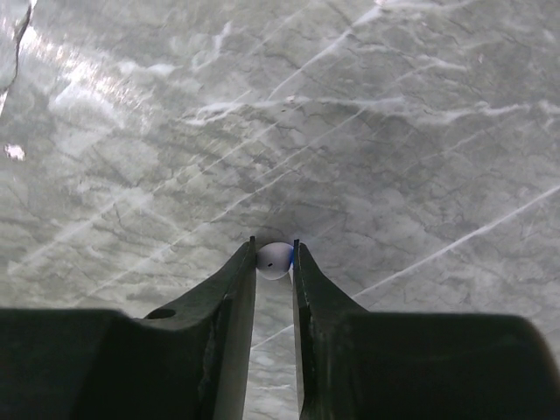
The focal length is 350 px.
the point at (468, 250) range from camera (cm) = 16.3
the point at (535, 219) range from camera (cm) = 15.7
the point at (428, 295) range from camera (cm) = 17.5
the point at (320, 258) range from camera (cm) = 16.0
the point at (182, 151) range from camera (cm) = 13.2
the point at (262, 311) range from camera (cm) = 17.3
